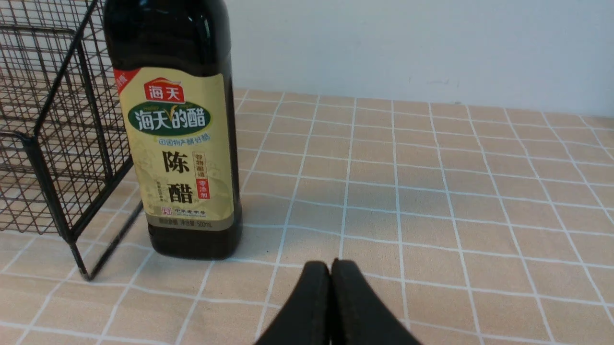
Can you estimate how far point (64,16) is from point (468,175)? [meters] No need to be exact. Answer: Approximately 0.53 m.
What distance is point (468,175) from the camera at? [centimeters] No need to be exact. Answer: Approximately 45 cm.
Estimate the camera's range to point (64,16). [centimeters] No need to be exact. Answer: Approximately 56 cm.
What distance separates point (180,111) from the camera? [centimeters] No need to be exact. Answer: Approximately 25 cm.
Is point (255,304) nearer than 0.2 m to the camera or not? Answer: No.
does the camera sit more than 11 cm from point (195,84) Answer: Yes.
